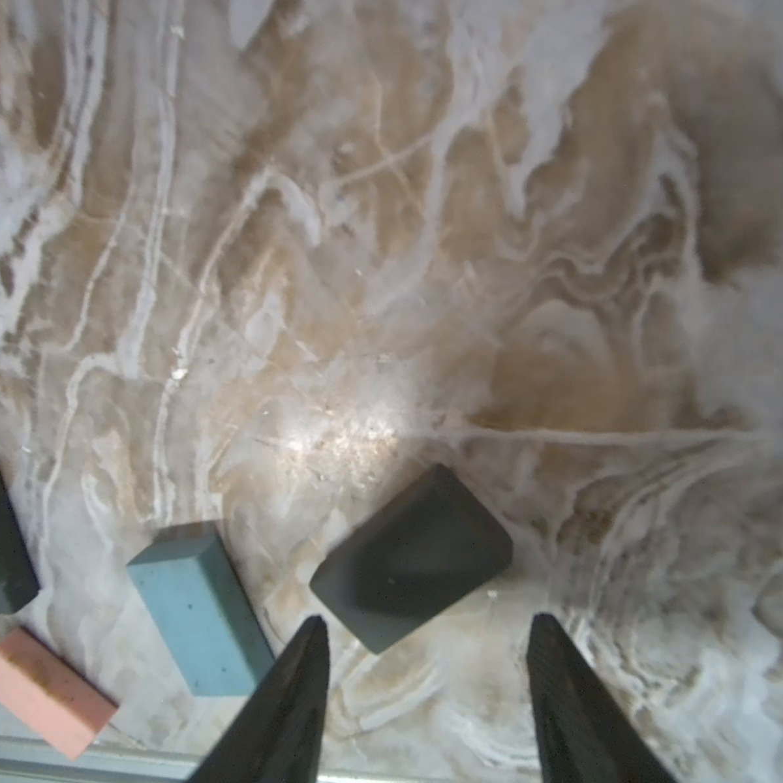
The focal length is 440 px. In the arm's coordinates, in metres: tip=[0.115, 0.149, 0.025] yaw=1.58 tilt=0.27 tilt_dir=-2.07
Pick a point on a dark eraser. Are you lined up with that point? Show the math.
Dark eraser: at (412, 556)
Going straight down, the gripper lands at: (441, 612)
Error right in the image ≈ -0.007 m
Error up in the image ≈ 0.014 m
Image right, in the arm's axes = (cos(yaw), sin(yaw)) = (cos(1.58), sin(1.58)) = (-0.009, 1.000)
Image up, in the arm's axes = (-sin(yaw), cos(yaw)) = (-1.000, -0.009)
Move = error right × image right + error up × image up = -0.007 × (-0.009, 1.000) + 0.014 × (-1.000, -0.009) = (-0.014, -0.007) m
New position = tip + move = (0.115, 0.149) + (-0.014, -0.007) = (0.101, 0.142) m
Distance to move = √((-0.014)² + (-0.007)²) = 0.016 m
Lined up (within 0.02 m)? 0.016 < 0.02, so yes
